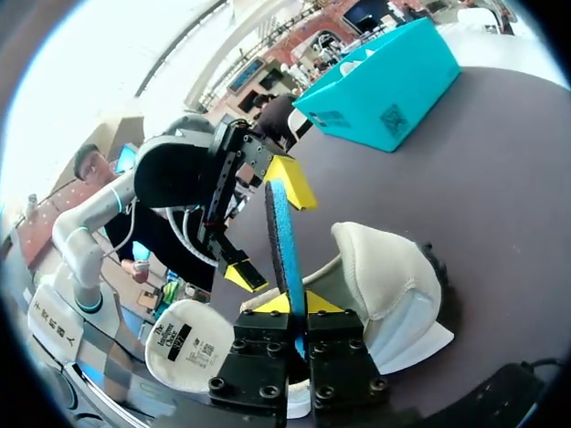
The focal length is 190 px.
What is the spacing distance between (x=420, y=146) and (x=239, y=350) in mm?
305

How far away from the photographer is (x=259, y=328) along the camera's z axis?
0.209ft

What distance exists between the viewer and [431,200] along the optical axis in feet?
0.55

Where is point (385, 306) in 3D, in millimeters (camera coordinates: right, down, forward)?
(42, 39, 67)

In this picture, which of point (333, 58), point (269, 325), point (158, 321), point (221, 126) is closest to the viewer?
point (269, 325)

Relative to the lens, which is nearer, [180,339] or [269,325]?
[269,325]

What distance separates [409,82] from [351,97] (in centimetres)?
11.6

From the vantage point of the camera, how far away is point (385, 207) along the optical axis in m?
0.22

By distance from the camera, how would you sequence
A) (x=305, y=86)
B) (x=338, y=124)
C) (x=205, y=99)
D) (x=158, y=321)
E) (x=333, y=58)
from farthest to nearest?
(x=205, y=99) → (x=305, y=86) → (x=333, y=58) → (x=338, y=124) → (x=158, y=321)

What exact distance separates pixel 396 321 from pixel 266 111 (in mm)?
2058

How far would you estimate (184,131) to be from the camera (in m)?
0.18

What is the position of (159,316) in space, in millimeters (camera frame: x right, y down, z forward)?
(-1455, 1123, 1601)

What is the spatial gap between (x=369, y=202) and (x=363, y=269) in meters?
0.20

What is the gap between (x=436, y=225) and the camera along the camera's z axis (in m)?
0.15

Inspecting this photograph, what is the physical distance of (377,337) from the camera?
71mm

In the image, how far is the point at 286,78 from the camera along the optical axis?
5292mm

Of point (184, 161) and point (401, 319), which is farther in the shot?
point (184, 161)

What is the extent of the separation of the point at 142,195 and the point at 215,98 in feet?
25.39

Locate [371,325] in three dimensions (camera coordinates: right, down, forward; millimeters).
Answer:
(37, 49, 69)

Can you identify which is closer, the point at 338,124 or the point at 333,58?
the point at 338,124

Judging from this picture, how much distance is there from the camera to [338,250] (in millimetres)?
250

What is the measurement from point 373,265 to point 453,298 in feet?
0.37

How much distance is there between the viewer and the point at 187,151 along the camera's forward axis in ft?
0.51
